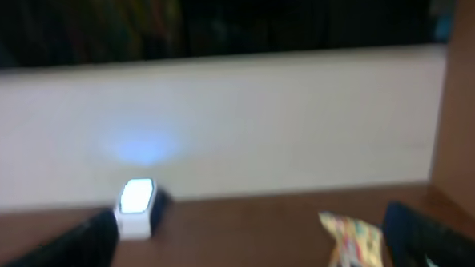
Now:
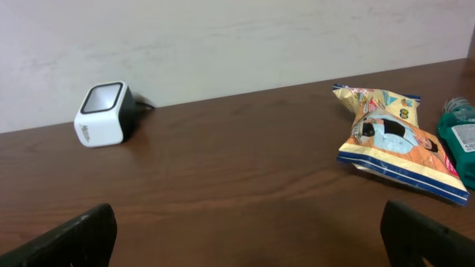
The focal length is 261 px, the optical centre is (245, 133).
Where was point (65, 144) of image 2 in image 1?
hidden
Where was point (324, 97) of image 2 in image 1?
[314, 209]
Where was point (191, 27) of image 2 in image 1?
[213, 145]
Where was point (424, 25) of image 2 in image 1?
[393, 155]
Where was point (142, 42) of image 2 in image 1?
[174, 152]
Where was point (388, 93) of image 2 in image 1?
[359, 224]
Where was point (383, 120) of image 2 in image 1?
[350, 264]
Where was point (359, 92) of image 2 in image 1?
[338, 227]
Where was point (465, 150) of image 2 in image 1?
out of view
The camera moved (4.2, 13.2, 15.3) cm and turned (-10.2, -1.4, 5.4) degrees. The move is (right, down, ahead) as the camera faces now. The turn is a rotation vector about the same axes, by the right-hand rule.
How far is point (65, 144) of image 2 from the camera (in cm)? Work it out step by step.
In image 1: hidden, so can't triangulate
Depth: about 52.7 cm
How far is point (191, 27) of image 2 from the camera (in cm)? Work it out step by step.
In image 1: (213, 145)
Lens distortion: small
Corrected for the turn = (213, 145) rotated by (10.2, 1.4, -5.4) degrees = (218, 101)
Shift in y = 101 - 27 = 74 px
Pixels from centre = 101 - 133 = -32 px
Depth = (focal length * move down - pixels from centre * move ahead) / shift = (261 * 13.2 - (-32) * 15.3) / 74 = (3445.2 - (-489.6)) / 74 = 3934.8 / 74 = 53.2 cm
